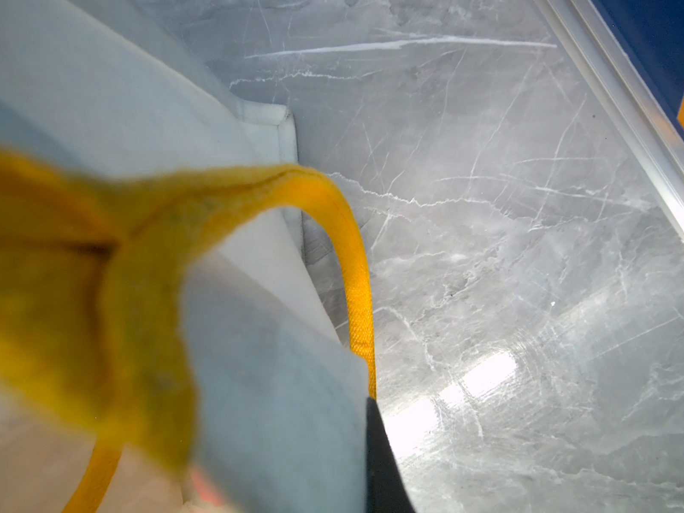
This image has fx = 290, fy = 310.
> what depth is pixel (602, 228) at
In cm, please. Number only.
19.7
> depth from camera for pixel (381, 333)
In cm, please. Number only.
22.6
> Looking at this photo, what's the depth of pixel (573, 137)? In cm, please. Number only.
19.6
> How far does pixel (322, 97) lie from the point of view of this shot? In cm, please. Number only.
22.4
